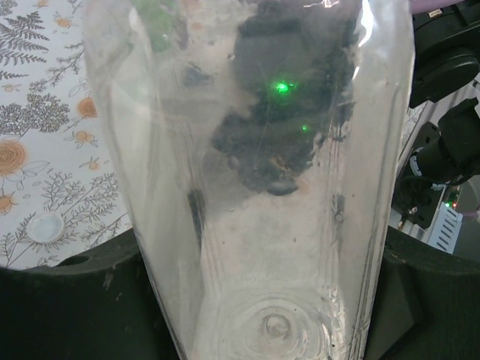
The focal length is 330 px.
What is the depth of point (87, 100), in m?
0.41
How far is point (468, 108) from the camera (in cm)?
41.3
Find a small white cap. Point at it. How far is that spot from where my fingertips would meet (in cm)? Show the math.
Where the fingertips would meet: pixel (268, 199), depth ≈ 14.9 cm
Small white cap: pixel (45, 228), depth ≈ 33.3 cm
Forward = object depth − fingertip depth = 33.3 − 14.9 = 18.4 cm
Right of the fingertips ≈ -22.5 cm
Down from the fingertips ≈ 5.4 cm
Straight-line distance = √(forward² + right² + down²) = √(18.4² + (-22.5)² + 5.4²) = 29.6 cm
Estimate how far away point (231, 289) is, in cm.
6.2
